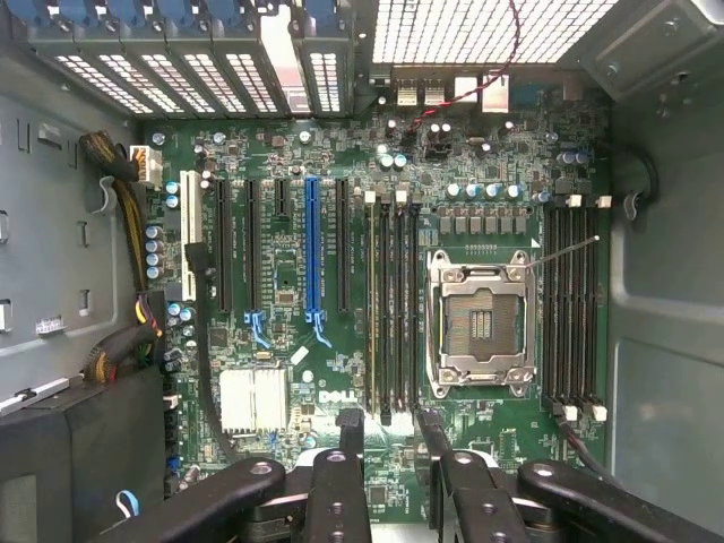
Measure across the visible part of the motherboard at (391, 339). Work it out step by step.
Physical size: about 29.2 cm
Endpoints: (370, 109), (409, 520)
Apparent size = sqrt((409 - 370)^2 + (520 - 109)^2) = 413 px
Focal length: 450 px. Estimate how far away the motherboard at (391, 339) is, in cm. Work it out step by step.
Distance = focal length * physical size / apparent size = 450 * 29.2 / 413 = 31.8 cm
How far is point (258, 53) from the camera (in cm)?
21.1
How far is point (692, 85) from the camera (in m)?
0.229
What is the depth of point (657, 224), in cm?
27.2
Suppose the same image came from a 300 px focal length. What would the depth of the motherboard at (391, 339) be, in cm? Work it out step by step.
Distance = focal length * physical size / apparent size = 300 * 29.2 / 413 = 21.2 cm
